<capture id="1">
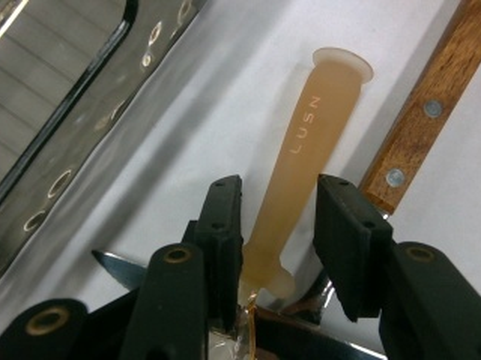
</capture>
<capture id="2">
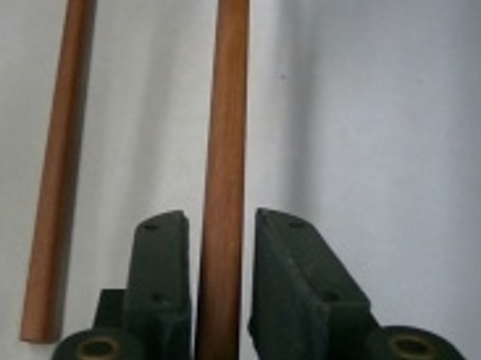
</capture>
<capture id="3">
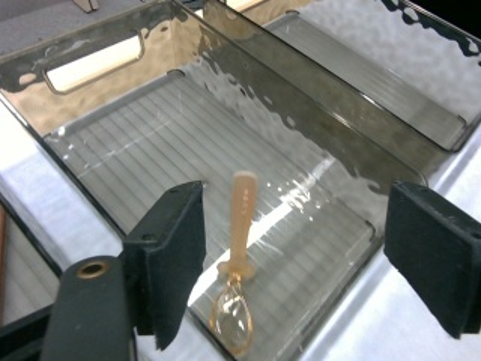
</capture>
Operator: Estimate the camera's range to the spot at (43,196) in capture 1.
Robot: 10 cm.
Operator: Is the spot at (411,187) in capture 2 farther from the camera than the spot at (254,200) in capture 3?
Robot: No.
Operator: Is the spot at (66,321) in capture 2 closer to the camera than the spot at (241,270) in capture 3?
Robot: Yes.
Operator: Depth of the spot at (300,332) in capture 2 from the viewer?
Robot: 8 cm.
